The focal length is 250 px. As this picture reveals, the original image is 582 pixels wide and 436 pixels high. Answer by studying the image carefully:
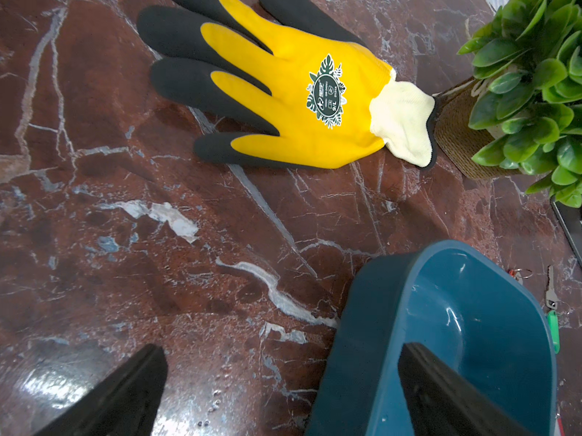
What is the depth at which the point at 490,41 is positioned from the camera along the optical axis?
19.1 centimetres

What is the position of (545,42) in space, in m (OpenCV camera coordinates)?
(0.161, -0.104, 0.162)

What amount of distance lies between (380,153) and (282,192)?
0.361 ft

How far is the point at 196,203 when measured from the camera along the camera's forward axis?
159 mm

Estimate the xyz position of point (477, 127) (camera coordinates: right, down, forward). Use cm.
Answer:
(14.2, -6.5, 19.3)

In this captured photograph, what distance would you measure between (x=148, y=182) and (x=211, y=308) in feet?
0.27

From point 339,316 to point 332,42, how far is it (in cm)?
19.3

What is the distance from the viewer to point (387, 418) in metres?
0.20

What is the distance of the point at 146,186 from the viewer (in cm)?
14.8

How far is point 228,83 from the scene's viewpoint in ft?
0.47

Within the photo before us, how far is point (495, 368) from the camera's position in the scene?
8.82 inches

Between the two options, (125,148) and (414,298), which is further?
(414,298)

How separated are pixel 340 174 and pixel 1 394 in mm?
235

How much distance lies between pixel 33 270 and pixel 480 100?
306 millimetres

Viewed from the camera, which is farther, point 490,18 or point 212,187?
point 490,18

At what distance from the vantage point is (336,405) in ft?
0.49

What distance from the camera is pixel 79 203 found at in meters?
0.13

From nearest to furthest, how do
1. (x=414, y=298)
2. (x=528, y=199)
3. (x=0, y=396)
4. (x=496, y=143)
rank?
1. (x=0, y=396)
2. (x=496, y=143)
3. (x=414, y=298)
4. (x=528, y=199)

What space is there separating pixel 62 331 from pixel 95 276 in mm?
28

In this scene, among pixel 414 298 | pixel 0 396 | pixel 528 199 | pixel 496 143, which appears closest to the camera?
pixel 0 396

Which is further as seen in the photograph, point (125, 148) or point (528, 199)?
point (528, 199)

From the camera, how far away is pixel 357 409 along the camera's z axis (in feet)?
0.45

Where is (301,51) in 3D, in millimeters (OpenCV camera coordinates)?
(7, -109, 172)
